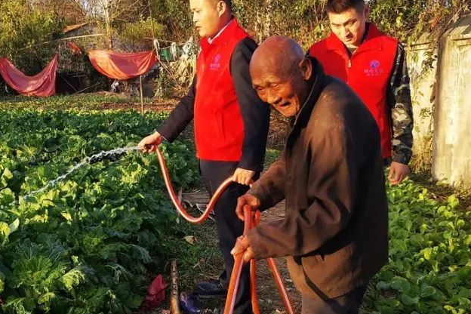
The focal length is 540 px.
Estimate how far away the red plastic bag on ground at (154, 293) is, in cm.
425.0
